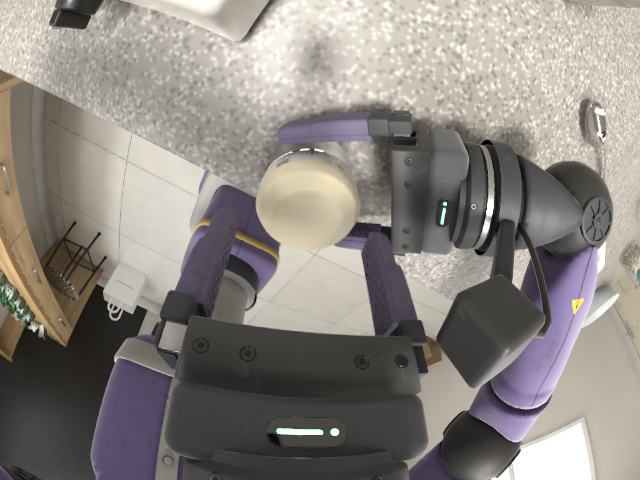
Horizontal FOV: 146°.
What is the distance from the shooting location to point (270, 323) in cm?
203.5

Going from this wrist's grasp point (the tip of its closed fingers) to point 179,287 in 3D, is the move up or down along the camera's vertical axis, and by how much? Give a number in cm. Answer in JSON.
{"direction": "down", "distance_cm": 2.1}

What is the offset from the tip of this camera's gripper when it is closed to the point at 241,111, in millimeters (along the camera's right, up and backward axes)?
(-45, 85, -23)

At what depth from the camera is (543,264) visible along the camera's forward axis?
0.390 feet

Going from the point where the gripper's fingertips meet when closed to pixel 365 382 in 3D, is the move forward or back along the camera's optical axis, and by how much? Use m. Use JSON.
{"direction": "back", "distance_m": 0.070}

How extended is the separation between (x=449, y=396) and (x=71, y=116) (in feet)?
12.414

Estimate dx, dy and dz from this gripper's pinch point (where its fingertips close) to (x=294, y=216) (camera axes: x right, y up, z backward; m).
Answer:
(-0.005, 0.009, -0.008)

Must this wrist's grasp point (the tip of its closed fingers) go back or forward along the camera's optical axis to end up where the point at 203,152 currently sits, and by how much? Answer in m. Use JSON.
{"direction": "forward", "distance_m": 0.041}

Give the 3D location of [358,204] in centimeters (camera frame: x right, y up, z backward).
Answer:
(2.2, 2.0, -14.2)

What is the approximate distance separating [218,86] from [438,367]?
3.018 metres

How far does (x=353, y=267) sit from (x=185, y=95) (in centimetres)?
148.4

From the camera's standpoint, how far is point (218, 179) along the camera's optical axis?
1.357ft

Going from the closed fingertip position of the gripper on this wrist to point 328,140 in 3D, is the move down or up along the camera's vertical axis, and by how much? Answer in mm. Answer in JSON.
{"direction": "up", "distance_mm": 50}

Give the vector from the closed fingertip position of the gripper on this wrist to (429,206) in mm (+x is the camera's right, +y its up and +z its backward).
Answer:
(68, 14, 5)

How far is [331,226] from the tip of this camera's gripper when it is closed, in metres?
0.021

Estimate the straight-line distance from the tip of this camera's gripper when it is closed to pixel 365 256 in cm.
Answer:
3.5

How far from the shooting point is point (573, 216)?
82 millimetres

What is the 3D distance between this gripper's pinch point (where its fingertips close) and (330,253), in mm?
1353

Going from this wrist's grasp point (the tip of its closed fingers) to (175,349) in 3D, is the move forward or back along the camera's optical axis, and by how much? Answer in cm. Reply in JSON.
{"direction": "back", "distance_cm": 6.8}

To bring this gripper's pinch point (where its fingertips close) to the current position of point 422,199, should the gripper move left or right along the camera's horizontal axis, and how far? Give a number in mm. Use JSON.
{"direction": "right", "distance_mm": 63}
